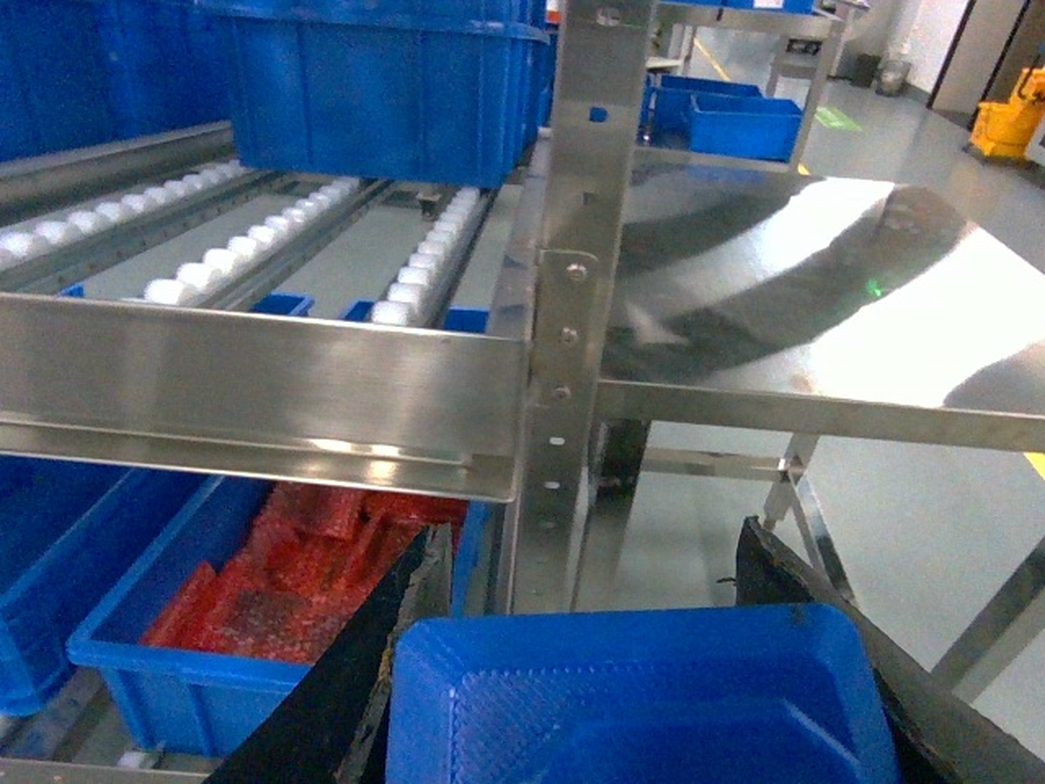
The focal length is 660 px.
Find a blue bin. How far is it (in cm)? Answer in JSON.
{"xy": [346, 72], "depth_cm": 70.9}
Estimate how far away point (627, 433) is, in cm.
58.3
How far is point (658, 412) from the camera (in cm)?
53.4
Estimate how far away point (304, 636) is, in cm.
72.5
